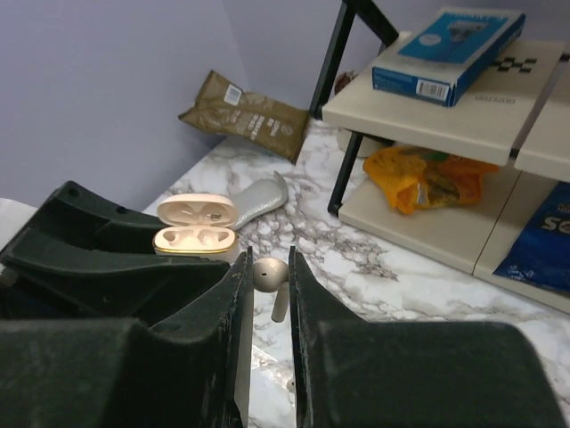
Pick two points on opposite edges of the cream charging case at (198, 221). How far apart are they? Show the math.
Real size ≈ 3.9 cm
Edges: (194, 255), (202, 193)
Apparent size = sqrt((202 - 194)^2 + (255 - 193)^2) = 63 px
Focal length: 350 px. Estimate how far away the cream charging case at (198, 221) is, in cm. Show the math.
Depth = focal length * real size / apparent size = 350 * 3.9 / 63 = 21.7 cm
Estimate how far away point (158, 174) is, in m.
0.819
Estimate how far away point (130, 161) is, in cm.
75.4
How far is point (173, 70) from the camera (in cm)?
76.4
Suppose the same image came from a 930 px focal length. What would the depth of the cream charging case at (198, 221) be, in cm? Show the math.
Depth = focal length * real size / apparent size = 930 * 3.9 / 63 = 57.6 cm
